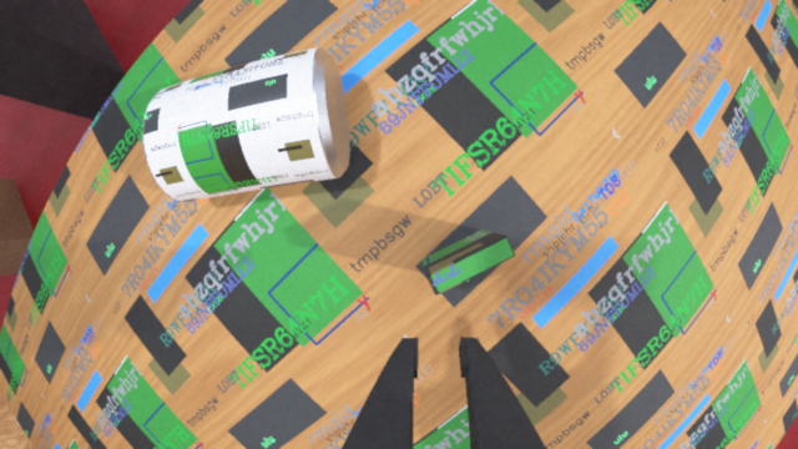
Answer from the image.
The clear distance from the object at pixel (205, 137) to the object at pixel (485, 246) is 7 centimetres.
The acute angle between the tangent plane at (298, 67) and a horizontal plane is 24 degrees.
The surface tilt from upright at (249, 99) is 86 degrees.
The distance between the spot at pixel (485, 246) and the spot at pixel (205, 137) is 15 centimetres.
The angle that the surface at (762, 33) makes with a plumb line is 90 degrees.
